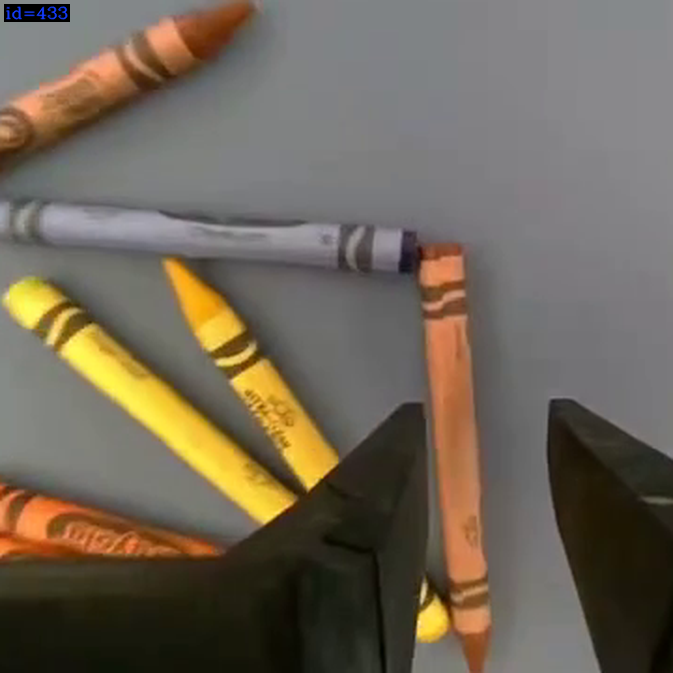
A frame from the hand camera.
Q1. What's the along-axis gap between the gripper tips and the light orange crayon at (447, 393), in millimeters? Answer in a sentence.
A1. The fingertips would come level with the light orange crayon at (447, 393) after a forward move of 5 millimeters.

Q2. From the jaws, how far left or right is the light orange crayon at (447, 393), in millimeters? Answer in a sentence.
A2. To be in line with the light orange crayon at (447, 393), the fingertips should slide 7 millimeters to the left.

